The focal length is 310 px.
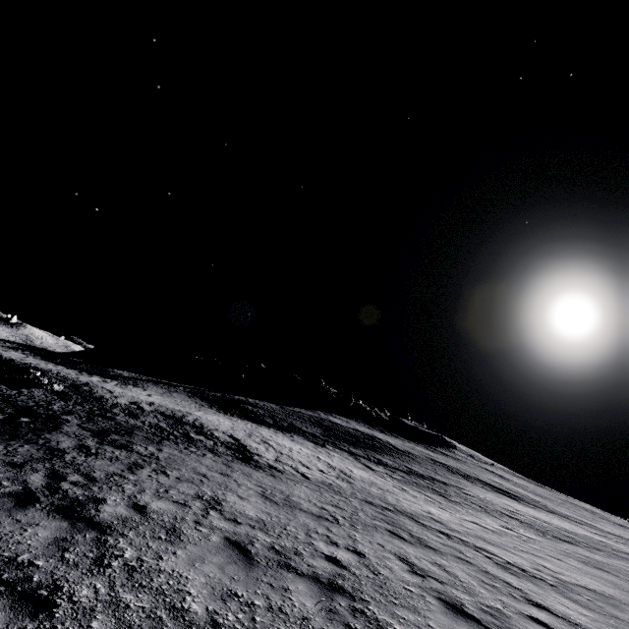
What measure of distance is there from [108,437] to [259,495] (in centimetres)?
729

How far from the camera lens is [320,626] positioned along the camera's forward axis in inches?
163

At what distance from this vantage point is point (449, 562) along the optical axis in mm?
8242

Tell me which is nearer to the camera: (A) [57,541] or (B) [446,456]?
(A) [57,541]

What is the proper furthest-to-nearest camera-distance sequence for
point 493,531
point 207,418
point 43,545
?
1. point 207,418
2. point 493,531
3. point 43,545

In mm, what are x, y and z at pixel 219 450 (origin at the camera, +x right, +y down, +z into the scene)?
(-4882, 7006, 16188)

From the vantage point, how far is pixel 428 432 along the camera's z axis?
2953 inches

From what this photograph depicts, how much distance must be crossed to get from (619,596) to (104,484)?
50.7 ft

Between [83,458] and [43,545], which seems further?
[83,458]

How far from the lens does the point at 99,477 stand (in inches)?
311

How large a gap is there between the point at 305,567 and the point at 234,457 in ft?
35.5

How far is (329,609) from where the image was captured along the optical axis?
4.56 metres

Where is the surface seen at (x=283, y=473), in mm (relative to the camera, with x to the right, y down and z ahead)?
(-1472, 7547, 14953)

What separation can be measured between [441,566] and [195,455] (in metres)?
9.89

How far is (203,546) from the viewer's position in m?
5.48

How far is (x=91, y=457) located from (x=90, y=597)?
7.28m

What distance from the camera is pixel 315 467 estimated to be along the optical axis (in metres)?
19.6

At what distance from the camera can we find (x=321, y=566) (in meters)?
5.90

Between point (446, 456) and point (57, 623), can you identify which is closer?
point (57, 623)

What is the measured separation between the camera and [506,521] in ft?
65.4

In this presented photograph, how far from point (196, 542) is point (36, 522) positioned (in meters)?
2.53

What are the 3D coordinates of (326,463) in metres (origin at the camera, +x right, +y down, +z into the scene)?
(0.87, 10.52, 22.22)

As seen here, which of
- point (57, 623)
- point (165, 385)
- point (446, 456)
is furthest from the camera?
point (446, 456)
